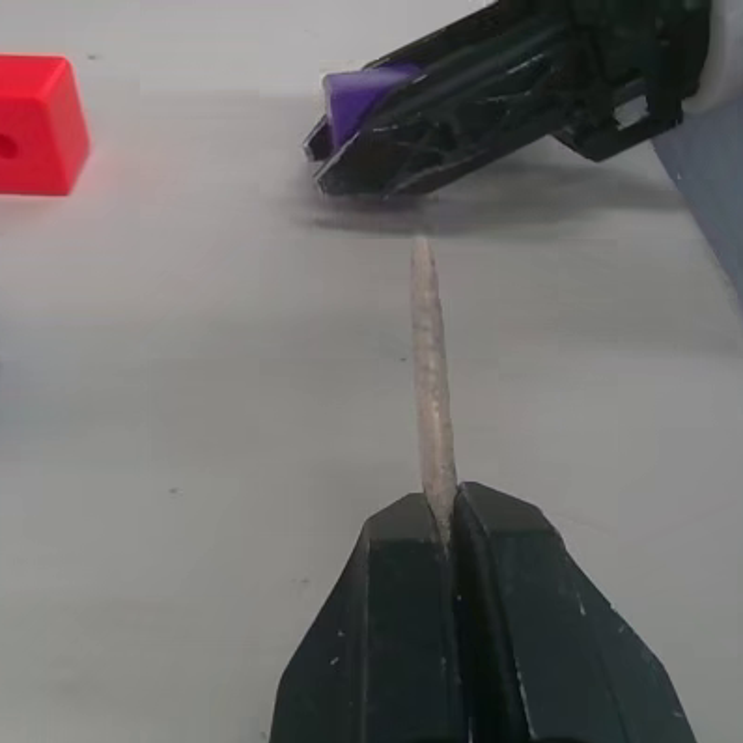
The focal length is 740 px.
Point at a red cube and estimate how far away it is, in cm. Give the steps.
Pixel: (12, 124)
Edges: (13, 55), (13, 193)
Span in the image = 193 - 55 = 138 px
Actual span ≈ 3.9 cm
Depth = focal length * actual span / span in the image = 740 * 3.9 / 138 = 20.9 cm
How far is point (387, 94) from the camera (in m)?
0.187
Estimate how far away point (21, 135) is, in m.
0.199
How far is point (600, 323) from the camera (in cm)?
18.6
